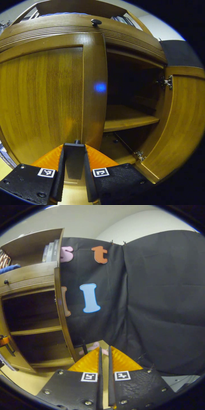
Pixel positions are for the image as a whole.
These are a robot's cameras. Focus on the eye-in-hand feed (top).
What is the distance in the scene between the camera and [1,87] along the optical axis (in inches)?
3.42

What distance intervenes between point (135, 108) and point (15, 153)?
503mm

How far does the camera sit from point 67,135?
0.134 metres

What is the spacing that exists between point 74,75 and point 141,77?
0.356 meters

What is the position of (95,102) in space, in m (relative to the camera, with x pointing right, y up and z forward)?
(-0.010, -0.001, 0.130)

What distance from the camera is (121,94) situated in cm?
54.3

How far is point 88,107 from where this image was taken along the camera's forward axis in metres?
0.129

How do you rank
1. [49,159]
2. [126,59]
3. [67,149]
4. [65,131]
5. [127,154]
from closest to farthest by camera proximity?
[49,159], [67,149], [65,131], [126,59], [127,154]

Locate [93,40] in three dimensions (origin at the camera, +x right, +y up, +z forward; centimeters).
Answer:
(-0.5, 11.1, 11.3)

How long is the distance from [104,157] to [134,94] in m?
0.401

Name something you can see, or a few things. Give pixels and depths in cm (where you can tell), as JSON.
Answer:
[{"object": "wooden shoe cabinet", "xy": [74, 27]}, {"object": "round knob", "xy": [96, 22]}, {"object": "shelf", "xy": [128, 118], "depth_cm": 28.7}]

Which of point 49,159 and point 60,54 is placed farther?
point 60,54

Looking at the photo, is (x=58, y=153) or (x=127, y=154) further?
(x=127, y=154)

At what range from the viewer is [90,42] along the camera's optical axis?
0.367 ft

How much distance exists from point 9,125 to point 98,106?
0.600 feet

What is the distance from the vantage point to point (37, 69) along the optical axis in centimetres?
10.2

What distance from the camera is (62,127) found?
0.423 ft

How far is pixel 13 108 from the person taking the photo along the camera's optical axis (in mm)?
102
